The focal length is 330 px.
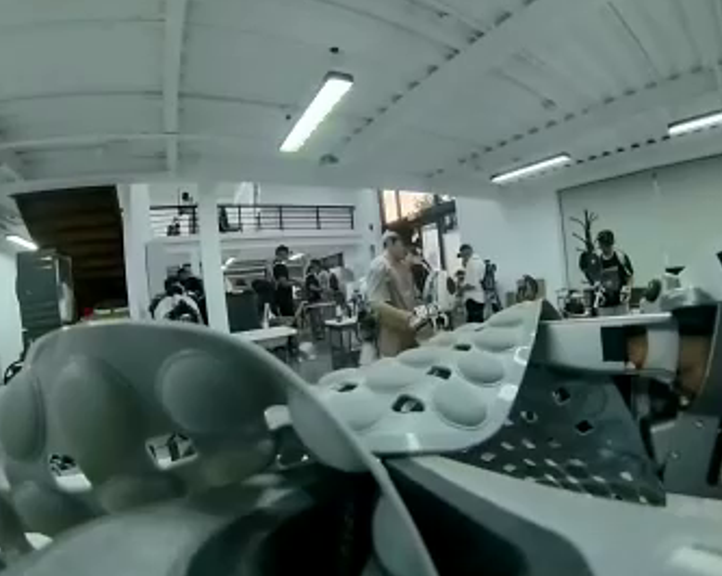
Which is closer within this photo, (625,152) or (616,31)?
(616,31)

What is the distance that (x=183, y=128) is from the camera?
2.733 metres

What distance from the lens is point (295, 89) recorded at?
2442mm

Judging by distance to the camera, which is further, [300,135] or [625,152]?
[625,152]

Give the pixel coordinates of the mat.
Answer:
(410, 382)

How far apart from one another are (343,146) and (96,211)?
3.169 m

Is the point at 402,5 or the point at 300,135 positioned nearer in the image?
the point at 402,5

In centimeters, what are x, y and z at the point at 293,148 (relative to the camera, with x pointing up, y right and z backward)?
(129.0, -62.5, -286.9)

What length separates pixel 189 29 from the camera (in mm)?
1564

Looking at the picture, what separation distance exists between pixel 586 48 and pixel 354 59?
1.809 metres

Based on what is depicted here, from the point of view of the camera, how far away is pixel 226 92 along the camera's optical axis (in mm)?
2315

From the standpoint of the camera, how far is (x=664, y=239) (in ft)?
11.967

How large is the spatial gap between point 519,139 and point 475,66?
195.1 centimetres

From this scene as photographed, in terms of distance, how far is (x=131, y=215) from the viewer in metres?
3.380

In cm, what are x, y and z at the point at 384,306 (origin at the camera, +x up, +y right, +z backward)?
(-11.7, 15.1, -206.5)

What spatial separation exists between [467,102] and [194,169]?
2983 millimetres

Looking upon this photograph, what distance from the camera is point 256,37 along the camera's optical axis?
1769mm

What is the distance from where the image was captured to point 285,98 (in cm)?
255.1
